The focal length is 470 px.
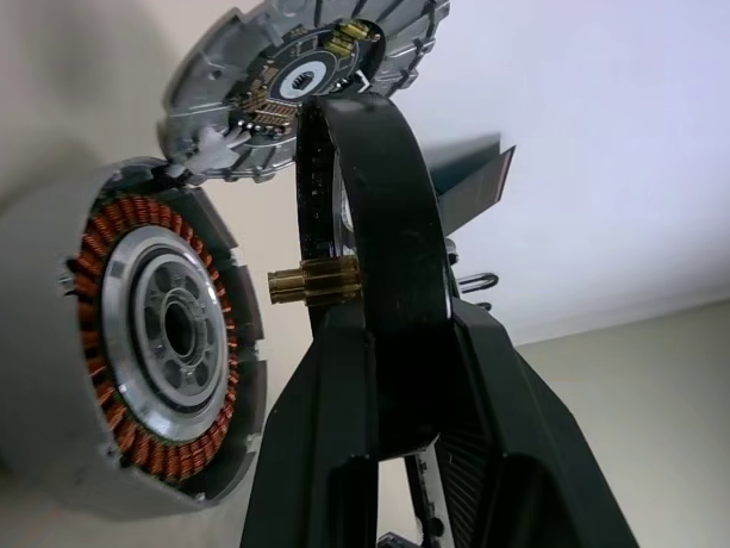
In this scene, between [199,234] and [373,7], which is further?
[199,234]

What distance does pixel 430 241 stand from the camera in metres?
0.075

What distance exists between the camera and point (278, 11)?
0.104 metres

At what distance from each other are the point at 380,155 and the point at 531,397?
45mm

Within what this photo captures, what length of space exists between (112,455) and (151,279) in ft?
0.157

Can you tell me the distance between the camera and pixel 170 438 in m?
0.120

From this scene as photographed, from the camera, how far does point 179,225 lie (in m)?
0.150

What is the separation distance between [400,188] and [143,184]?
0.311 ft

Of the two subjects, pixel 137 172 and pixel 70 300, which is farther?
pixel 137 172

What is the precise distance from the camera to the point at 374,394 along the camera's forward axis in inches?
2.53

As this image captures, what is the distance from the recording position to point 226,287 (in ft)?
0.583

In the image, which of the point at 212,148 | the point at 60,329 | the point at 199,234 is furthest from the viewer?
the point at 199,234

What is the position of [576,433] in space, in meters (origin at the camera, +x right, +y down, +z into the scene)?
(0.028, 0.021, 0.062)

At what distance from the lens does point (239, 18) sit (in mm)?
101

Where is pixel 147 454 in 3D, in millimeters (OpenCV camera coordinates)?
(-51, 43, 109)

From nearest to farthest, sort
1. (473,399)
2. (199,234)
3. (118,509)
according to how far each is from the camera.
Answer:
(473,399) → (118,509) → (199,234)

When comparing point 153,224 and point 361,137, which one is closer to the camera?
point 361,137

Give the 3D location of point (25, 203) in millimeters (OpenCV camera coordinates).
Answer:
(-82, -17, 110)

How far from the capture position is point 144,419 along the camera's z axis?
0.112 m

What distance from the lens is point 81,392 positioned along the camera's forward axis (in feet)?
0.308

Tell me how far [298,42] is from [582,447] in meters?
0.120

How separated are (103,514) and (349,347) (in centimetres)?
9.6

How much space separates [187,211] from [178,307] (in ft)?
0.121
